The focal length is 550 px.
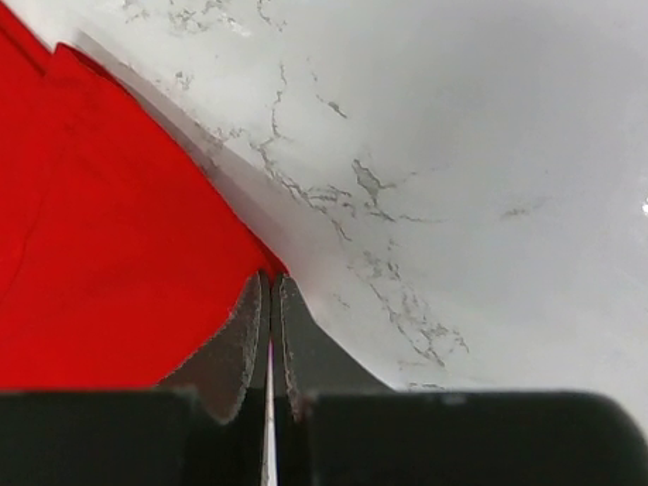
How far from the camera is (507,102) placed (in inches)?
5.43

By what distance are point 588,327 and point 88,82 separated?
171 mm

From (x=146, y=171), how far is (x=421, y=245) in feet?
0.31

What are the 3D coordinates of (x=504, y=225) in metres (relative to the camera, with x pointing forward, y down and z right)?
(0.143, -0.005, 0.045)

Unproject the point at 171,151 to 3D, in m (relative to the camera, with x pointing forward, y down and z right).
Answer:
(0.176, -0.030, -0.050)

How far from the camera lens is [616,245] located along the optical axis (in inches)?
5.27

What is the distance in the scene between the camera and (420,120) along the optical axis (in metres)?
0.15

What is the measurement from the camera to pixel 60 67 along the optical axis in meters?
0.19

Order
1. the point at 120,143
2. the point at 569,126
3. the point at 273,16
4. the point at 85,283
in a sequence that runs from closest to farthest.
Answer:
the point at 569,126, the point at 273,16, the point at 120,143, the point at 85,283

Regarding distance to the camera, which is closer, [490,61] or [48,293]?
[490,61]

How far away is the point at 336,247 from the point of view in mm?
161

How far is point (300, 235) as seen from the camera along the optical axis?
0.17 meters

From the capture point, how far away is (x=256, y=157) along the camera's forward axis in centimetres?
16.6

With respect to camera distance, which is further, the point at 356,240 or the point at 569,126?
the point at 356,240

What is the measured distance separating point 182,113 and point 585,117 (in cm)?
11.6

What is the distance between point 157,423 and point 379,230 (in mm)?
126

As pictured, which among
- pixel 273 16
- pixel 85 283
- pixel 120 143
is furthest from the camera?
pixel 85 283

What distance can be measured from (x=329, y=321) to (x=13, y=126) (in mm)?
148

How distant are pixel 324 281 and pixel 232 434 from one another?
12.0 cm

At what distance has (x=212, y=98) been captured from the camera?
16.9 centimetres

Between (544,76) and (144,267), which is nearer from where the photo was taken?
(544,76)

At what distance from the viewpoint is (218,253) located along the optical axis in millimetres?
175

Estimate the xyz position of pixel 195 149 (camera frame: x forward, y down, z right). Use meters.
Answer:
(0.174, -0.030, -0.042)
